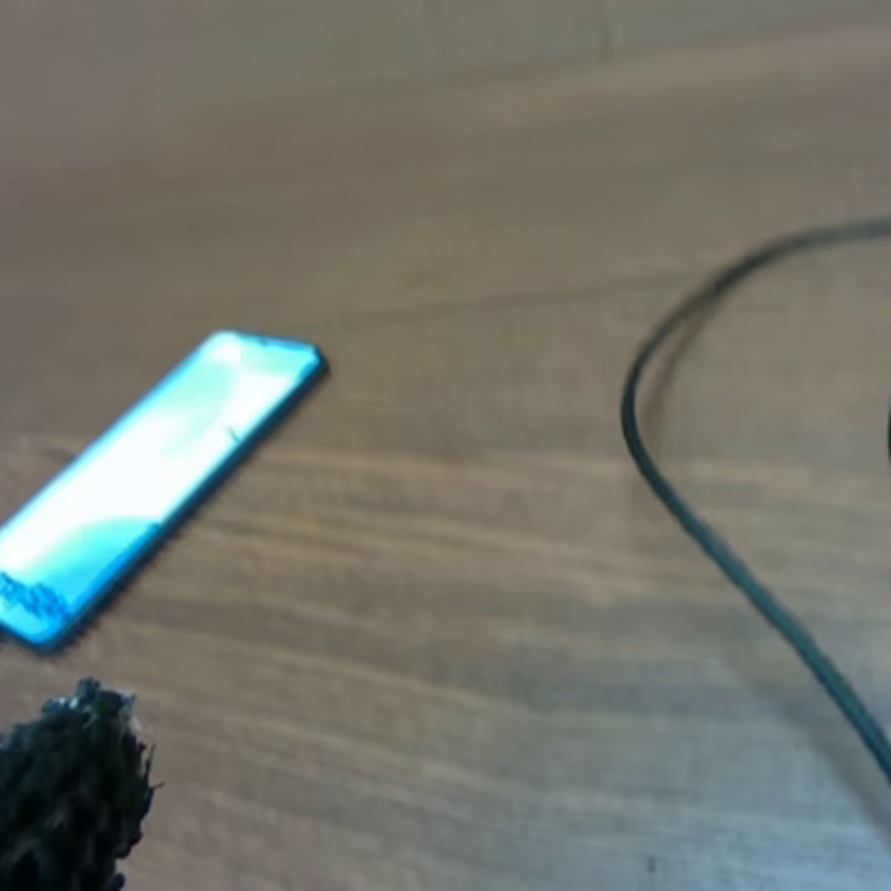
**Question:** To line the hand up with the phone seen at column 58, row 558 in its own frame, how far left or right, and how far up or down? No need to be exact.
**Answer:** Left 185 mm and down 92 mm.

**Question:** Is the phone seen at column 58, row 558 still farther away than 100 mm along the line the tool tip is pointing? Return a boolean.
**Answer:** True

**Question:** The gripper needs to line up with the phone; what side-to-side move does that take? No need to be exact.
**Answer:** Left 185 mm.

